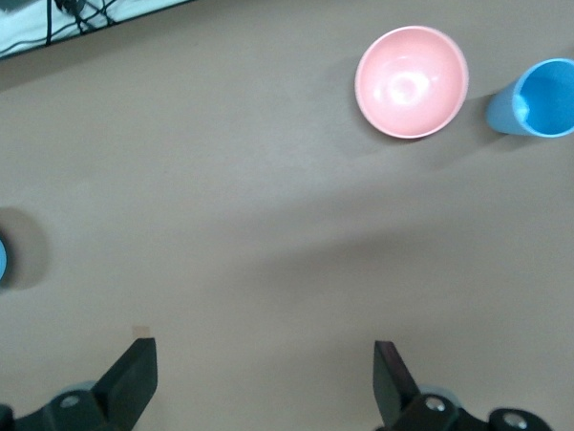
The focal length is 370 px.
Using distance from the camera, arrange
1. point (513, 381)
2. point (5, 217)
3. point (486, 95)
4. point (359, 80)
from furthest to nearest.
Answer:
point (5, 217) > point (513, 381) > point (486, 95) > point (359, 80)

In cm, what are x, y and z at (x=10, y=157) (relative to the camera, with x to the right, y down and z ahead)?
(-42.9, -9.0, 57.4)

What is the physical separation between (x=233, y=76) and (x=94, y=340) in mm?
471

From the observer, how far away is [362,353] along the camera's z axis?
559 millimetres

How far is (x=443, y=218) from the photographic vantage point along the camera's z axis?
52.2 cm

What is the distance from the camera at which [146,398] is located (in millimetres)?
142

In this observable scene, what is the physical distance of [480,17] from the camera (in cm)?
48.3

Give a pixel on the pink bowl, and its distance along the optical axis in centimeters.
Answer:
(411, 81), 48.9 centimeters

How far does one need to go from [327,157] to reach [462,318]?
0.310 metres

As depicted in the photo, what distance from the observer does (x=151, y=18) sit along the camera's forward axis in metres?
0.526

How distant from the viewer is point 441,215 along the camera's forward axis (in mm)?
521

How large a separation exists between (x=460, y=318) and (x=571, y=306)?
0.155m

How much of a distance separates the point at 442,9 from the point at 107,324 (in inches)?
26.77

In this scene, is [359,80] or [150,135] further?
[150,135]

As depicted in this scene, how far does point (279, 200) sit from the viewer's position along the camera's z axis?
1.776ft

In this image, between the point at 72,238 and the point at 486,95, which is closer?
the point at 486,95

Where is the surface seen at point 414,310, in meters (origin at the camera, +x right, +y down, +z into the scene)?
(0.188, 0.140, 0.543)

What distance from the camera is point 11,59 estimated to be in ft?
1.815
